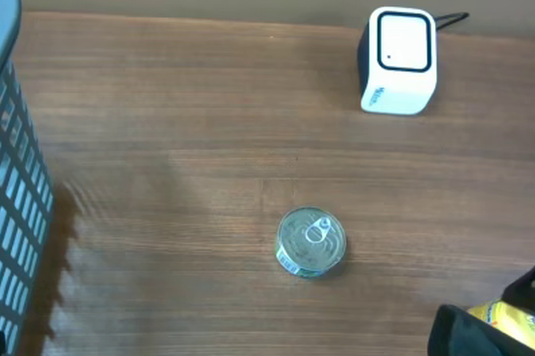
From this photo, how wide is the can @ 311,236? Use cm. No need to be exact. 8 centimetres
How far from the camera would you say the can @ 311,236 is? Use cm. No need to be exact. 48 centimetres
